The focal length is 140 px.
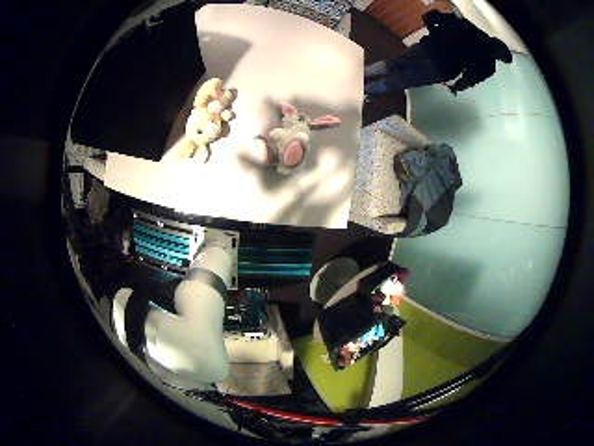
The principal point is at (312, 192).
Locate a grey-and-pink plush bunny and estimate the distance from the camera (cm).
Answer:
[288, 142], 24.9 cm

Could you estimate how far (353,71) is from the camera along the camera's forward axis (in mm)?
439

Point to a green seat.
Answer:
[437, 344]

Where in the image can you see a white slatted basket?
[164, 248]

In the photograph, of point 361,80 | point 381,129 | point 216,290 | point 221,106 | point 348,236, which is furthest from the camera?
point 348,236

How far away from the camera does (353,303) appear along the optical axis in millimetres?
739

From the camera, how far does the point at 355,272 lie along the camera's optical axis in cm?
144.1

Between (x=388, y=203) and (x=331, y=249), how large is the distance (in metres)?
0.723

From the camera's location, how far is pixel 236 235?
333 mm

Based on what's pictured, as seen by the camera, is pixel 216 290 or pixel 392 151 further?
pixel 392 151

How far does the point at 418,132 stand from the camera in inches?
36.59

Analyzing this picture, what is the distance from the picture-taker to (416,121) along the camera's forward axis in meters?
1.745

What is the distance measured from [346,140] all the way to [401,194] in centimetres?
89.4

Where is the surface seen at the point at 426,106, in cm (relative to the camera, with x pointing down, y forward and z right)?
(-127.3, 158.1, 171.7)

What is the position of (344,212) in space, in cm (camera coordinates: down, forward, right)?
(7.5, 43.0, 9.1)

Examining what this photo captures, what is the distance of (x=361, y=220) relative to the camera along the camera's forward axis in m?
0.993

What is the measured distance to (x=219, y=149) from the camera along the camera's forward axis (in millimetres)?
281

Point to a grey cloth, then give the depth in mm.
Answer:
[429,179], 976 mm

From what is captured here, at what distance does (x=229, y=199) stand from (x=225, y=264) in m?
0.167

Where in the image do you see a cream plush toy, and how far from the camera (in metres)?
(208, 116), 0.211 metres

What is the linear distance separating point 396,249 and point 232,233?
2.224 m

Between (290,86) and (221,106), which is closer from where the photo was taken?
(221,106)

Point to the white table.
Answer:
[279, 56]
